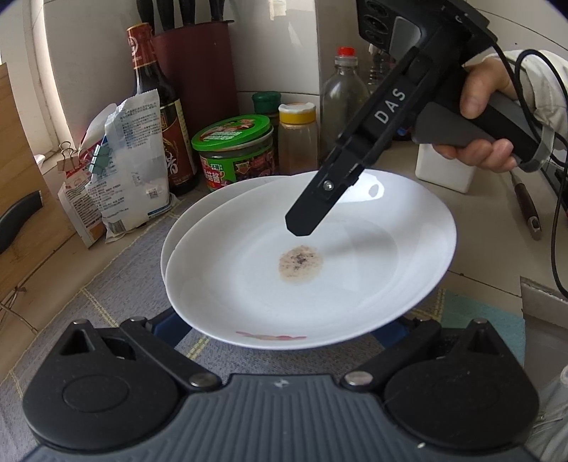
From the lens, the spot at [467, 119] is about 13.4 centimeters away.
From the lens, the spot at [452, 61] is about 10.8 centimeters away.
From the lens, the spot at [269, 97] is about 32.5 centimeters away.
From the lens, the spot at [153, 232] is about 29.6 centimeters away.
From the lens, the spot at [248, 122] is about 31.9 centimeters away.
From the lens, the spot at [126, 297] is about 22.6 centimeters away.
